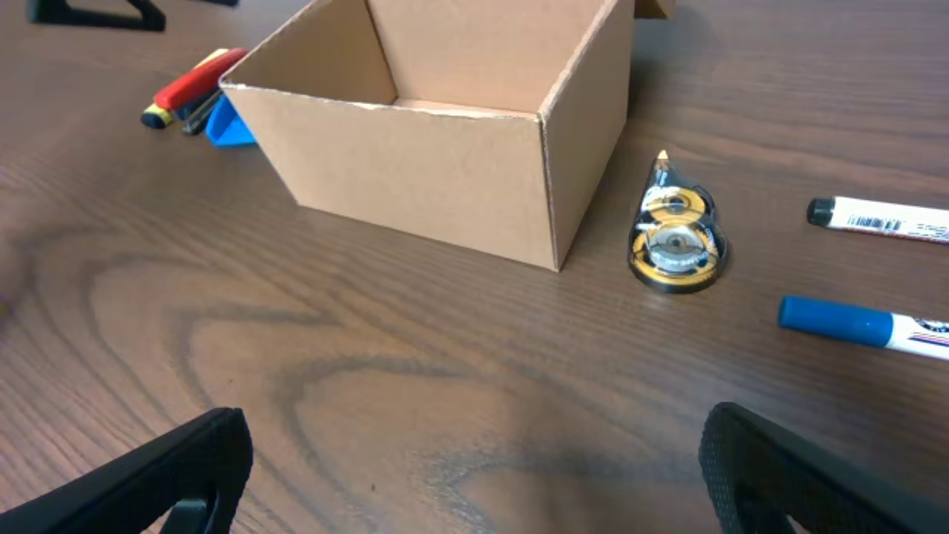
Q: How far off are the gripper fingertips from the blue-capped whiteboard marker @ (x=878, y=328) (cm)?
A: 19.7 cm
Q: The black cap @ (x=822, y=205) sits on which side of the fingers, left or right?
A: right
Q: For alignment with the blue cap @ (x=841, y=321), would you move the gripper left or right?
A: right
